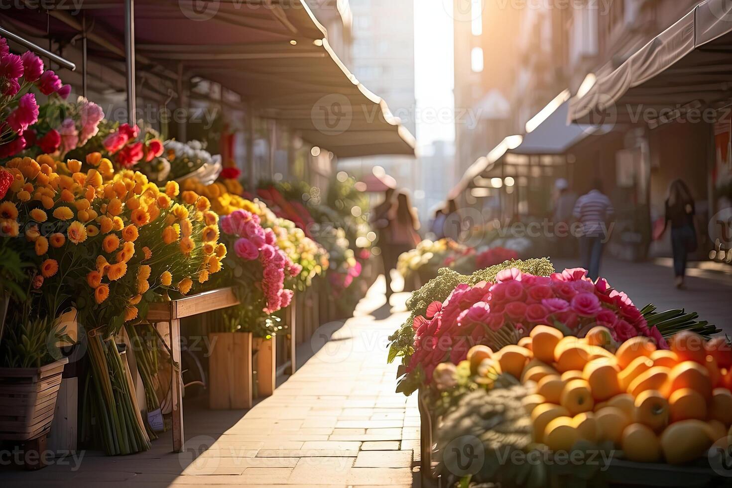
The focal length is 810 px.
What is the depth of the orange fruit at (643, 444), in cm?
246.9
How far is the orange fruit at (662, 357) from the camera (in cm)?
275.2
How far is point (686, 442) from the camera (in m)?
2.445
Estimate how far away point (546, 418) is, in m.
2.568
